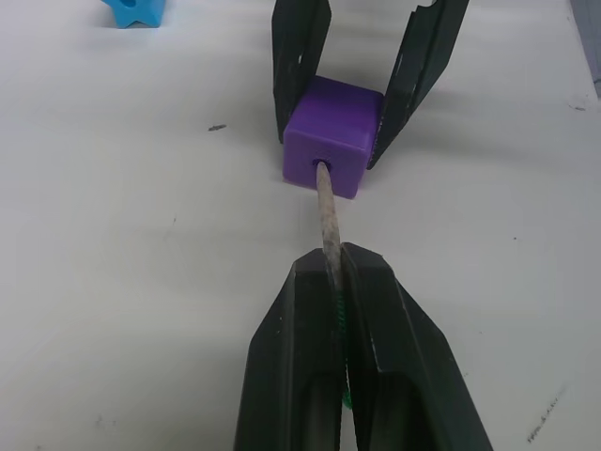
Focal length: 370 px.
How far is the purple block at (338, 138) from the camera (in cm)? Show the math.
True size ≈ 3.0 cm
Edges: (287, 125), (373, 147)
Size in the image = √((373 − 287)² + (147 − 125)²) = 89 px
Depth = focal length × true size / size in the image = 370 × 3.0 / 89 = 12.5 cm
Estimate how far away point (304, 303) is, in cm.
6.8
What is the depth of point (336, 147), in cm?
12.2
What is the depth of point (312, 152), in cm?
12.7
